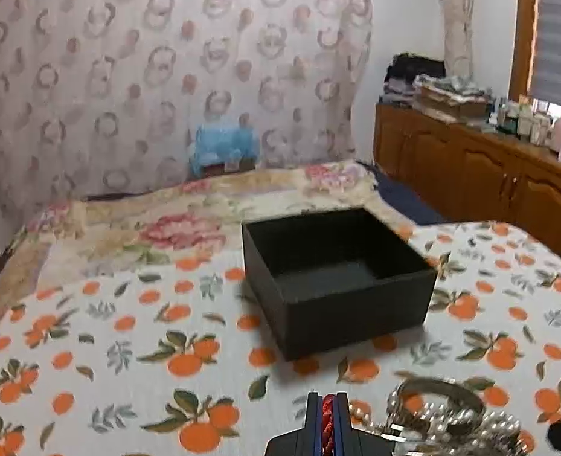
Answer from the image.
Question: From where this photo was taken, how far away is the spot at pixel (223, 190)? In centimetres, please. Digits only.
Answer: 140.8

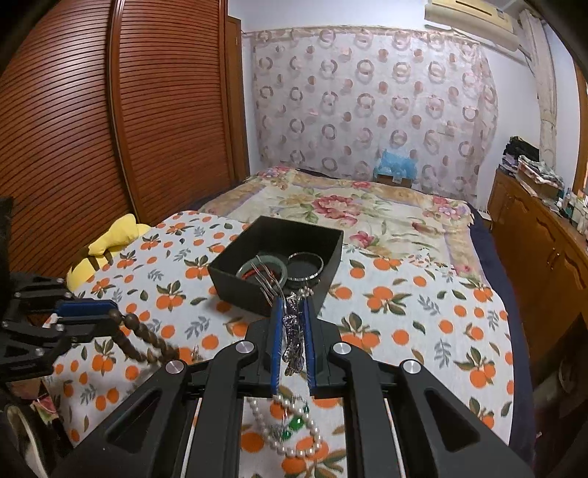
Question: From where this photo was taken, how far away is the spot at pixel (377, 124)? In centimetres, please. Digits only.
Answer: 167.7

